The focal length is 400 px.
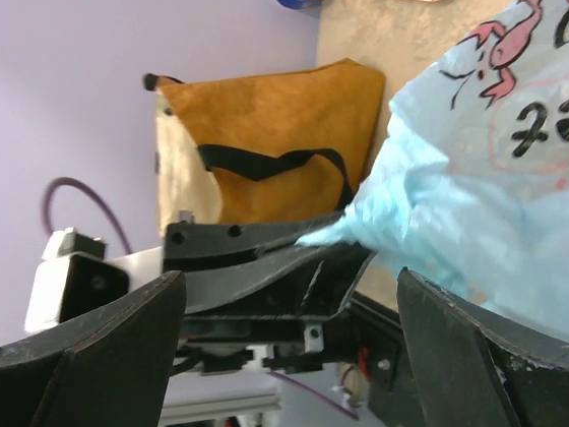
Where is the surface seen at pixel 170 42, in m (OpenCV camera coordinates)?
(-0.206, -0.308, 0.735)

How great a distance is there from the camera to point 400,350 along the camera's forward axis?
19.54 inches

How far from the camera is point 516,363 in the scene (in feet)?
0.223

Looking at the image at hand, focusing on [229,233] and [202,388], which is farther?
[202,388]

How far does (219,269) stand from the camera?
0.693ft

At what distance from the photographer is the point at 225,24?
767mm

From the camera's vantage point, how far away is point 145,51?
2.369ft

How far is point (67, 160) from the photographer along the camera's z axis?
0.695m

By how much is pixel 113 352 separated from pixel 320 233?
0.115m

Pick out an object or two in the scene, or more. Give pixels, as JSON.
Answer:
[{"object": "bag", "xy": [498, 175]}]

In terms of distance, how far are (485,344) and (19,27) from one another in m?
0.800

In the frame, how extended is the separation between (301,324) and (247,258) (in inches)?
2.37

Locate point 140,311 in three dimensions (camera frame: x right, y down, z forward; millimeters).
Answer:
(-38, 26, 106)

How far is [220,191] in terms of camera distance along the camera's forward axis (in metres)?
0.416

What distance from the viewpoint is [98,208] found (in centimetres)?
72.1

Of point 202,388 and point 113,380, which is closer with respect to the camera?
point 113,380

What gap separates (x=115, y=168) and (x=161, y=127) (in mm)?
156

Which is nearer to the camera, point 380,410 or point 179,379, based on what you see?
point 380,410
